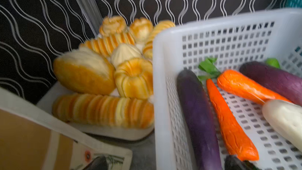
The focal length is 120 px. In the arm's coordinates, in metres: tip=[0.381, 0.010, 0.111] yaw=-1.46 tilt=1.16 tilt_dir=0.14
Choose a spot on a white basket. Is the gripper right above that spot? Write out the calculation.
White basket: at (165, 107)
Spot straight below the gripper: (165, 164)
Error right in the picture ≈ 0.000 m
Error up in the picture ≈ 0.045 m
Picture right, in the arm's axes = (cos(yaw), sin(yaw)) = (cos(-1.46), sin(-1.46)) = (0.111, -0.994)
Picture up, in the arm's axes = (-sin(yaw), cos(yaw)) = (0.994, 0.111)
Move = error right * picture right + error up * picture up = 0.000 * (0.111, -0.994) + 0.045 * (0.994, 0.111) = (0.045, 0.005) m
New position = tip + move = (0.381, 0.010) + (0.045, 0.005) = (0.426, 0.015) m
Distance to move = sqrt(0.045^2 + 0.005^2) = 0.045 m
Lined up (within 0.02 m)? 0.045 >= 0.02, so no
